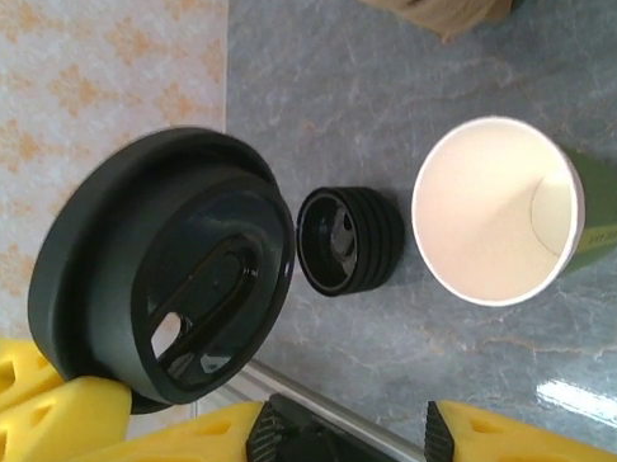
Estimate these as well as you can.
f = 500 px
Question: Leave the rightmost of the two items and take the other. Which one gets taken, the cup or the black lid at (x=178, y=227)?
Answer: the black lid

Question: If x increases rightward in the image, is the image x of the black lid minus the image x of the cup positive or negative?
Answer: negative

